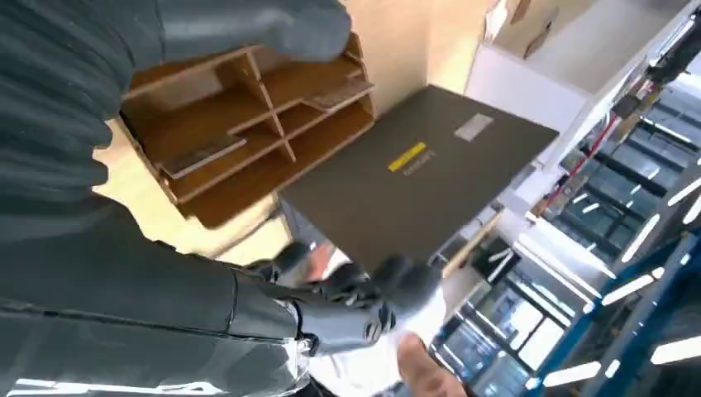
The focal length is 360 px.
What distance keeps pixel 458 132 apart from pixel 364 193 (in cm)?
18.2

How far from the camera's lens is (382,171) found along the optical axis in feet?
1.772

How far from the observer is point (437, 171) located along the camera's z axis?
1.693ft

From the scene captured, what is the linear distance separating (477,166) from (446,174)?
0.144 ft

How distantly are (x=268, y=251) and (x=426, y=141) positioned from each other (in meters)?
0.377

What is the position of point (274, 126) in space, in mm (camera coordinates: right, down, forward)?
(-73, -71, 341)

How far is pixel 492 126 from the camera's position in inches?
21.83

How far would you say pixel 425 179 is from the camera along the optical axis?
0.510m

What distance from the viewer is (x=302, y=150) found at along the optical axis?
372 mm

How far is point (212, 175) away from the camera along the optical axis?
0.996 feet

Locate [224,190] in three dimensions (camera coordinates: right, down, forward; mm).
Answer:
(-119, -10, 335)

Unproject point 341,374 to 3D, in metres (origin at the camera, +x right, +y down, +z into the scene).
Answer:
(-0.028, 0.523, 1.077)

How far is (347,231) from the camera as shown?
483mm

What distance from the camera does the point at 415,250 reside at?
44.0cm

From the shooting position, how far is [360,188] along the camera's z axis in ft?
1.726

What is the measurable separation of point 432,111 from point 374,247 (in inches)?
11.19
